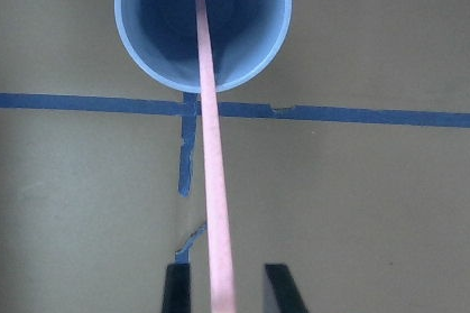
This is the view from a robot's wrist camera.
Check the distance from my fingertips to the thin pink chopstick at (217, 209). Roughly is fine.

3 centimetres

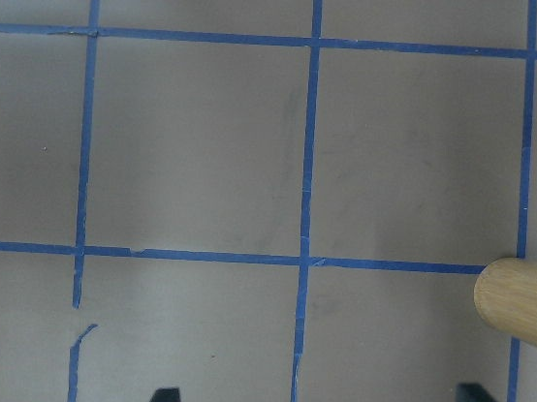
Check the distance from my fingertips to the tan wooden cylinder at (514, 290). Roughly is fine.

32 centimetres

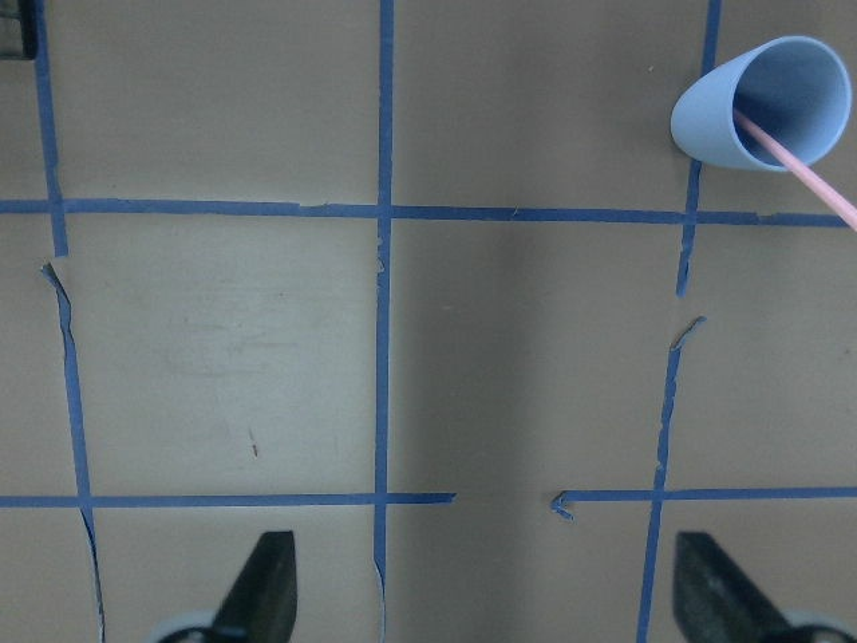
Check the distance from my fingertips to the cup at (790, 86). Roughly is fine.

40 centimetres

